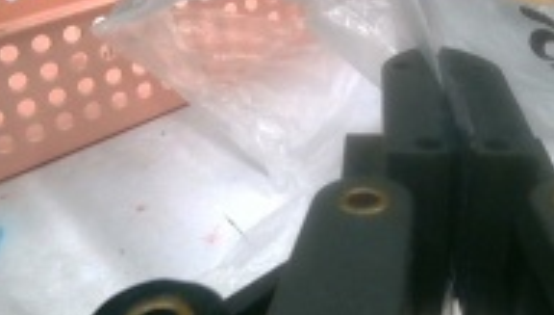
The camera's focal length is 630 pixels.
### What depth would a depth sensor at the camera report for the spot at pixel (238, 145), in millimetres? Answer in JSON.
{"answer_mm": 352}

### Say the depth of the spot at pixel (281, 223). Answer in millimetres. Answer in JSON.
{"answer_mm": 298}

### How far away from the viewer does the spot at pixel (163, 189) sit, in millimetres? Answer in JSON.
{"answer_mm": 331}

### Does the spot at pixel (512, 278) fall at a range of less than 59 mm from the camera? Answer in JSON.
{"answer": false}

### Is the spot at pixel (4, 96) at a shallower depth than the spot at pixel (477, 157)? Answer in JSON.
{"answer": false}

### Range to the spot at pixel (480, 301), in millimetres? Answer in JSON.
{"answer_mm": 84}

